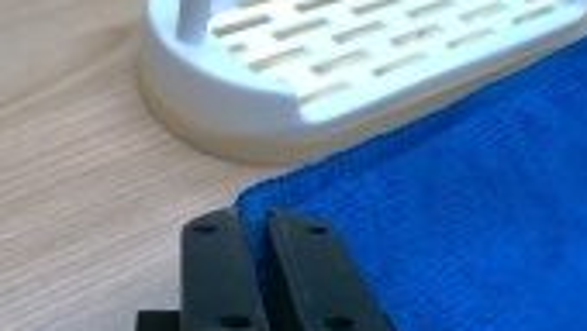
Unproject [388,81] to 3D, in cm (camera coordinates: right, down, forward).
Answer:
(2.5, -2.3, 21.5)

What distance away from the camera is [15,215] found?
171 mm

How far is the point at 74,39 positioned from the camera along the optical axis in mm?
223

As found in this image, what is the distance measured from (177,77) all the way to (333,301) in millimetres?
119

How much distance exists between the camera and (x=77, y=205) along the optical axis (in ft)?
0.584

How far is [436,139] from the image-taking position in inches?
7.35

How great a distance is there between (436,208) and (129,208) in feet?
0.242

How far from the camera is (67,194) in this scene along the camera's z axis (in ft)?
0.590

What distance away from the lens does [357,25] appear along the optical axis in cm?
23.9

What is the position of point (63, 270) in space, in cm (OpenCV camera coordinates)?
(-5.2, 2.4, 16.4)

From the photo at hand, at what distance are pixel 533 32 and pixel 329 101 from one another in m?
0.083

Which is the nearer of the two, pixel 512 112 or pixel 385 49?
pixel 512 112

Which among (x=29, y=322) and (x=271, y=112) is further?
(x=271, y=112)

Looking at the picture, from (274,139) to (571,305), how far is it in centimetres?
8.4

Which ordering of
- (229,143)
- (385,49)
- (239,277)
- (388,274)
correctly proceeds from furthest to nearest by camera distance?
(385,49), (229,143), (388,274), (239,277)

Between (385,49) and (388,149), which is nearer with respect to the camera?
(388,149)

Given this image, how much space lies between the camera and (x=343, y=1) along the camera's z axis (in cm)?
24.7

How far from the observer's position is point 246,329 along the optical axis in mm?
79

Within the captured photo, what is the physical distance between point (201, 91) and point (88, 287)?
5.8cm

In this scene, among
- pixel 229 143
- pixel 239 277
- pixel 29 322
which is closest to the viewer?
pixel 239 277

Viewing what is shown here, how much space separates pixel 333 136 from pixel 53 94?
0.255ft

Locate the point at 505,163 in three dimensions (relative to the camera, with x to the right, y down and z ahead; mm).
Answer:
(53, 0, 201)

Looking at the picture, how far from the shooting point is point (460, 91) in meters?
0.237
